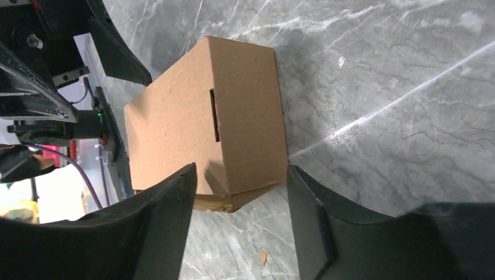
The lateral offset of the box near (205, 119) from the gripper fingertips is 22 millimeters left.
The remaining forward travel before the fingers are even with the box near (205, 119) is 23 millimeters.
